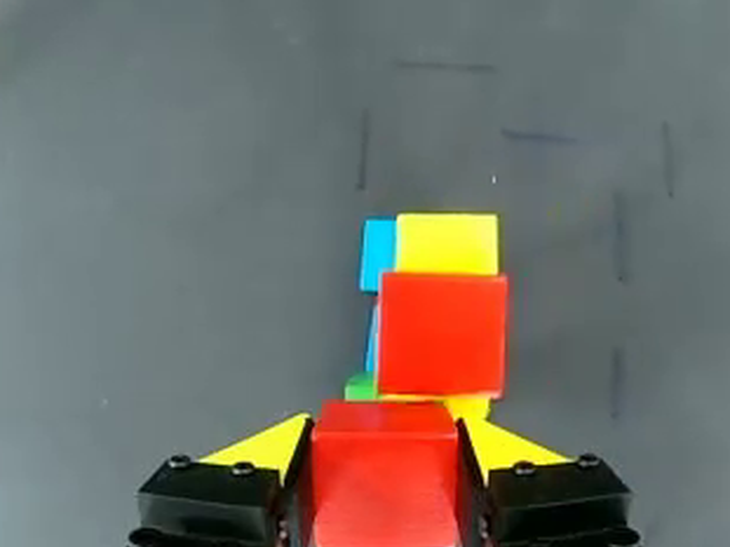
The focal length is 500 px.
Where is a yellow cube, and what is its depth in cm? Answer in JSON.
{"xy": [437, 245], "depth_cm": 16.4}
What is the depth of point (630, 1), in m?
0.247
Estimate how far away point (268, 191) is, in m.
0.238
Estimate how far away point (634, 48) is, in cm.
24.4
